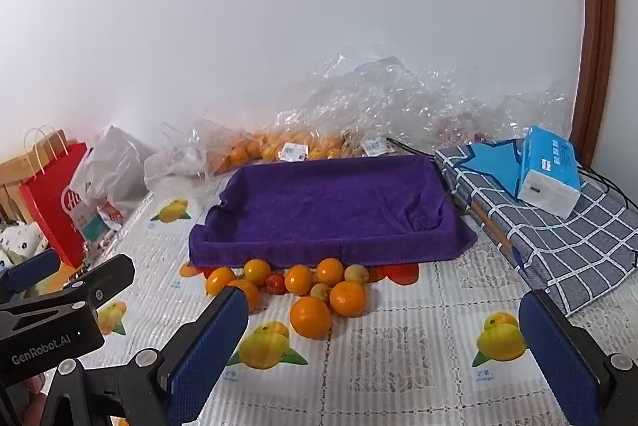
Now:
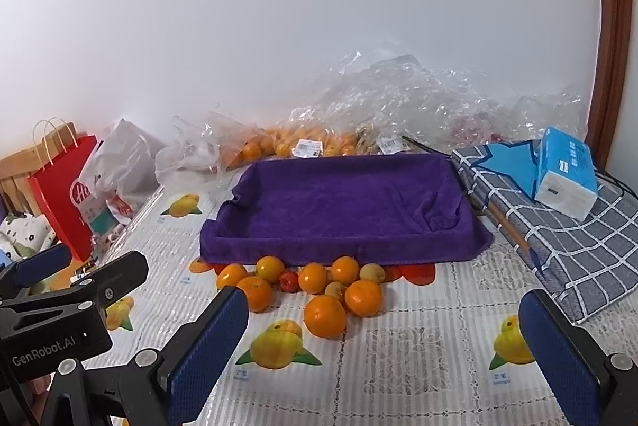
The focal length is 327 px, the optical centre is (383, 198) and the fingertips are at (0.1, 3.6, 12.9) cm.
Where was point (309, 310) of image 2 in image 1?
[295, 311]
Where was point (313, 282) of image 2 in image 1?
[299, 283]
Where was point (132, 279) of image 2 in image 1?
[120, 280]
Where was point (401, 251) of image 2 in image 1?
[385, 252]
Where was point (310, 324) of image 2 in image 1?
[296, 324]
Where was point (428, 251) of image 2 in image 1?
[412, 251]
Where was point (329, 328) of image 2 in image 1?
[314, 328]
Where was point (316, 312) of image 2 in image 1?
[302, 313]
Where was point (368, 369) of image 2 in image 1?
[353, 368]
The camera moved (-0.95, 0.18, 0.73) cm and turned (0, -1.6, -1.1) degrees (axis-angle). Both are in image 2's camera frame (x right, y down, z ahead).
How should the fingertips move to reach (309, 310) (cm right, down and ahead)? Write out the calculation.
Same point in image 1: (295, 311)
Lens distortion: small
With the camera's turn undone = (295, 311) rotated by (0, 1.6, 1.1) degrees = (303, 309)
Disparity in x = 303 - 309 = -6 px, too small to triangulate
Depth by eye ~ 30.0 cm
Right of the camera ~ -7.2 cm
Down from the camera ~ 10.9 cm
Offset = (right, down, depth) - fingertips = (-7.2, 10.9, 30.0) - (0.1, 3.6, 12.9) = (-7.3, 7.3, 17.1) cm
Between the fingers? no
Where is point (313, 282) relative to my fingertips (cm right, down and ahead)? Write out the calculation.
Same point in image 1: (299, 283)
Lens distortion: small
With the camera's turn undone = (299, 283) rotated by (0, 1.6, 1.1) degrees = (307, 281)
Disparity in x = 307 - 313 = -6 px, too small to triangulate
Depth by eye ~ 34.5 cm
Right of the camera ~ -7.6 cm
Down from the camera ~ 9.2 cm
Offset = (right, down, depth) - fingertips = (-7.6, 9.2, 34.5) - (0.1, 3.6, 12.9) = (-7.7, 5.6, 21.6) cm
Between the fingers? no
